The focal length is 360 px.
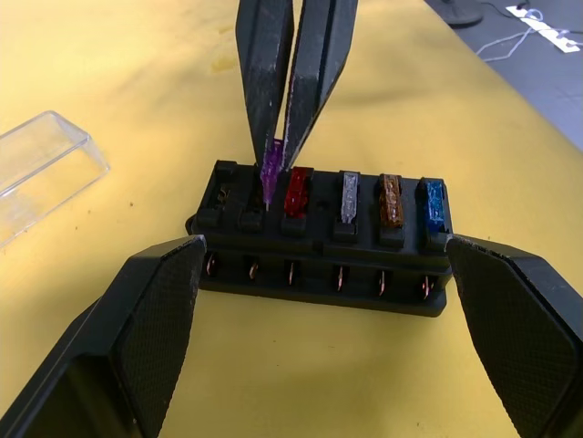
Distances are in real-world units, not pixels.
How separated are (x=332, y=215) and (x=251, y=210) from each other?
28mm

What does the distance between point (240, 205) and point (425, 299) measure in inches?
2.90

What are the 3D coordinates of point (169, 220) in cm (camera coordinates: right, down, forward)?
(-5.4, 0.2, 16.1)

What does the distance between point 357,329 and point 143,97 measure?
18.4cm

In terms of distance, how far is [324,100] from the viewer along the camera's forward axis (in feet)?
0.36

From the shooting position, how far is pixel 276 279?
0.13 meters

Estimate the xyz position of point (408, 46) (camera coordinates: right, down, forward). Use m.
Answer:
(0.081, -0.116, 0.245)

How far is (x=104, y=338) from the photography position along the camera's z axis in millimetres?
56

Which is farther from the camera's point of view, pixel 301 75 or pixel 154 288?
pixel 301 75

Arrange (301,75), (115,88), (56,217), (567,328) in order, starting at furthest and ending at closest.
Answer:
(115,88) → (56,217) → (301,75) → (567,328)

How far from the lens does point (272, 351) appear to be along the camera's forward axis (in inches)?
4.92

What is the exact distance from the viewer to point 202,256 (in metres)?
0.10

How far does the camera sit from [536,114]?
198mm

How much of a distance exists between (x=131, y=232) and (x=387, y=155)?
0.13 m

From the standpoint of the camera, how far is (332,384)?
0.384 ft

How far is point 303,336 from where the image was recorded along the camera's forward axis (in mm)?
128

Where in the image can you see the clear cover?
(42, 168)

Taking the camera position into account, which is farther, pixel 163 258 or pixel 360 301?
pixel 360 301
